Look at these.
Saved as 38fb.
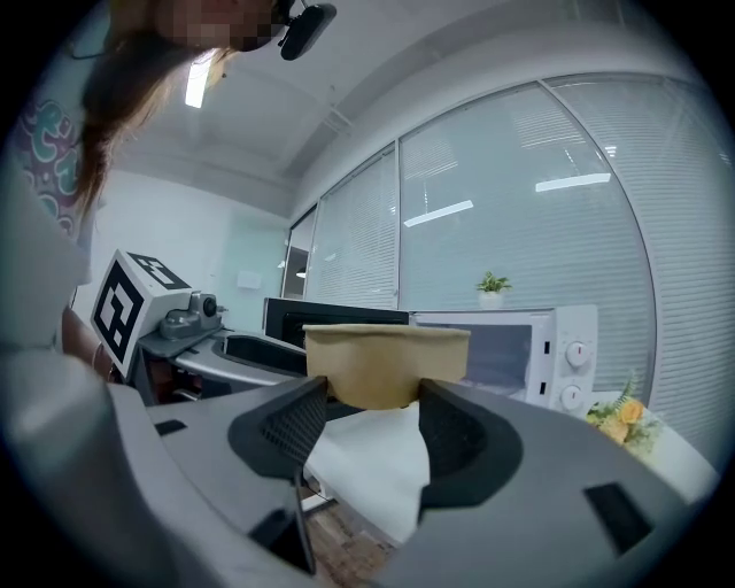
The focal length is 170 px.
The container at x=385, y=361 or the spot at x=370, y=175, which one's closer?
The container at x=385, y=361.

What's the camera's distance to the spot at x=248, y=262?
2022 mm.

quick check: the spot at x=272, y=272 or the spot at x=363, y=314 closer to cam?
The spot at x=363, y=314.

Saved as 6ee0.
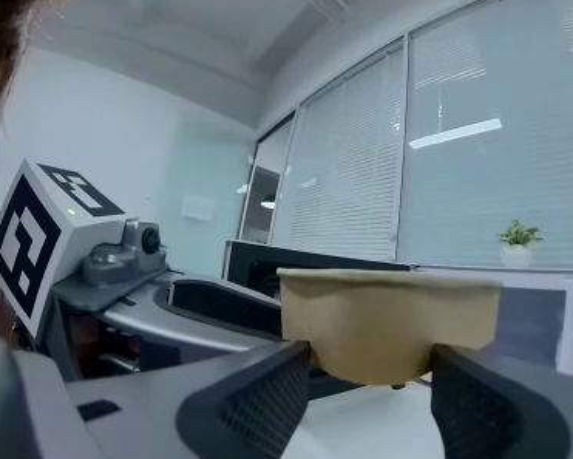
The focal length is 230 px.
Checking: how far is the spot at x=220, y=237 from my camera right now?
2486 mm.

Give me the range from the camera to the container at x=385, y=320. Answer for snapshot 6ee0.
93 mm.

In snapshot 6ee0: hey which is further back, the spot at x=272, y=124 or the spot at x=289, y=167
The spot at x=272, y=124.

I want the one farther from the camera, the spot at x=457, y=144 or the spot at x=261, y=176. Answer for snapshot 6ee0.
The spot at x=261, y=176.

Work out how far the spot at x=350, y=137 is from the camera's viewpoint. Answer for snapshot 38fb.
1582 mm.

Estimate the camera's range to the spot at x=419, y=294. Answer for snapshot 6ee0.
89 mm.

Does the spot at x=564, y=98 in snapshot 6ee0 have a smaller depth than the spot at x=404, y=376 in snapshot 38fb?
No.

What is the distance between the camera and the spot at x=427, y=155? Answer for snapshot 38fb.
862 mm.

